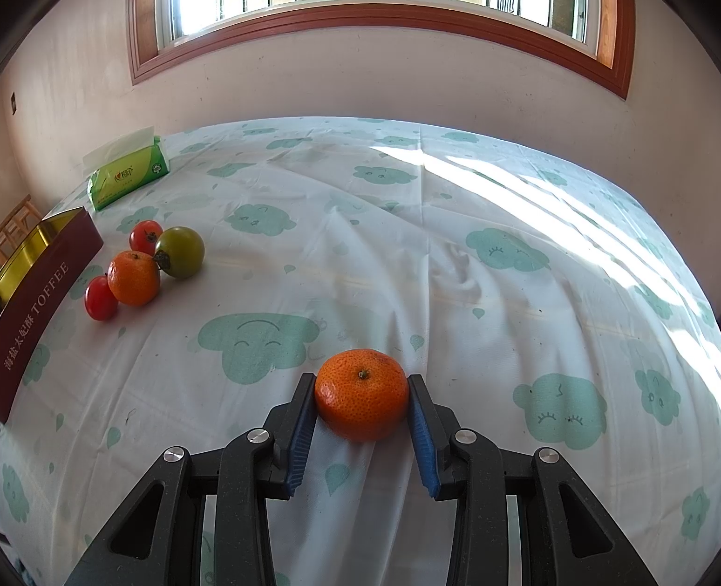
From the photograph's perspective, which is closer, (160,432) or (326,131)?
(160,432)

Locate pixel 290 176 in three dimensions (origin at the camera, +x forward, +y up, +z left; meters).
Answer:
(0.275, 0.121, 0.072)

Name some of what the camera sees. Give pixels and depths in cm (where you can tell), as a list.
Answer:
- tin [37, 290]
- mandarin [361, 393]: 9.6 cm
- green tomato [180, 252]: 15.6 cm

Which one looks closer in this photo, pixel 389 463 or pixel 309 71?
pixel 389 463

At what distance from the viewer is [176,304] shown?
15.9cm

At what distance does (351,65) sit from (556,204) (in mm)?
591

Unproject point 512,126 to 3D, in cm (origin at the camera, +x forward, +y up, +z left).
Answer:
(56.0, 42.7, -38.1)

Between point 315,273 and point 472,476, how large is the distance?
14.4 cm

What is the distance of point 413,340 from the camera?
14.2 centimetres

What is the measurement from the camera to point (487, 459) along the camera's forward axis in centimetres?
6.4

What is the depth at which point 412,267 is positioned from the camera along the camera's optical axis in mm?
180

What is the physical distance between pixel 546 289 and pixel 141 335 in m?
0.27

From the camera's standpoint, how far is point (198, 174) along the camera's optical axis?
1.000 feet

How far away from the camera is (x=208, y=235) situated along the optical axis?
208 mm

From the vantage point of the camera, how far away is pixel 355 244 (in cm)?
19.5

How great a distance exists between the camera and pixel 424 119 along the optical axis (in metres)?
0.61

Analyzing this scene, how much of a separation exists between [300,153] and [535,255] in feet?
0.95

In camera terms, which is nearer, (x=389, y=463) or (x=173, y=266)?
(x=389, y=463)
